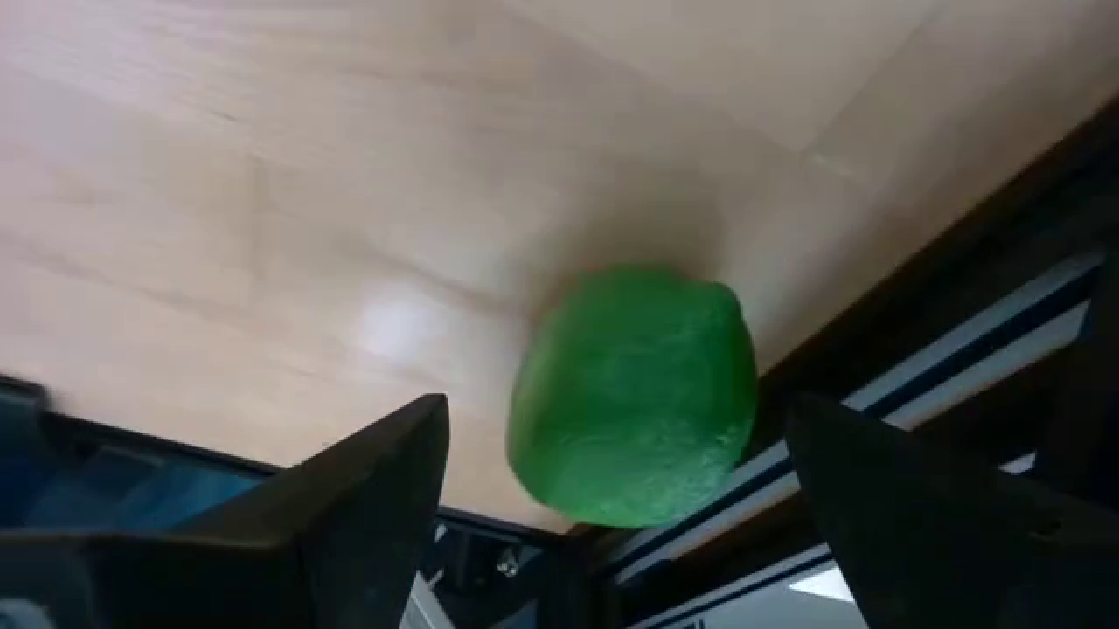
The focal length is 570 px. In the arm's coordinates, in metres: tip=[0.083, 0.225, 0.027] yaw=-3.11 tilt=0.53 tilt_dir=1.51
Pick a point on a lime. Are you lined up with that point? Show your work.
Lime: pixel (633, 393)
Where the gripper would land: (616, 413)
Gap right in the picture ≈ 0.002 m
Gap up in the picture ≈ 0.010 m
Picture right, in the arm's axes = (cos(yaw), sin(yaw)) = (cos(-3.11), sin(-3.11)) = (-1.000, -0.032)
Picture up, in the arm's axes = (-sin(yaw), cos(yaw)) = (0.032, -1.000)
Move = gap right × picture right + gap up × picture up = 0.002 × (-1.000, -0.032) + 0.010 × (0.032, -1.000) = (-0.002, -0.010) m
Goal = tip + move = (0.083, 0.225) + (-0.002, -0.010) = (0.081, 0.215) m
Length of the move = √((-0.002)² + (-0.010)²) = 0.010 m
Lined up (within 0.02 m)? 0.010 < 0.02, so yes
